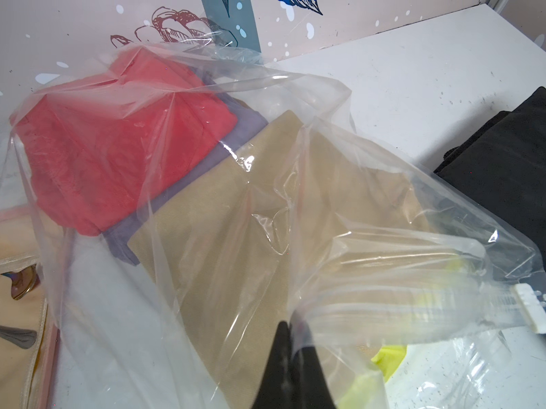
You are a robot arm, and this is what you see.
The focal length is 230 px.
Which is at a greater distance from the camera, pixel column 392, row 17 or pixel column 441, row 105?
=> pixel column 392, row 17
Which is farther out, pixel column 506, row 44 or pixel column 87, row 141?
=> pixel column 506, row 44
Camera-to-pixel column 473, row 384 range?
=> ~9.3 in
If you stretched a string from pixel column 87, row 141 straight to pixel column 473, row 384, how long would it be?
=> ~19.9 in
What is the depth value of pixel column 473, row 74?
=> ~16.2 in
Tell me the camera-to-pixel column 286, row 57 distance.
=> ~19.9 in
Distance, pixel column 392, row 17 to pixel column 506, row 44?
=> ~9.4 in
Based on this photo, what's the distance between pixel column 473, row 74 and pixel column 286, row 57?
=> ~14.9 in
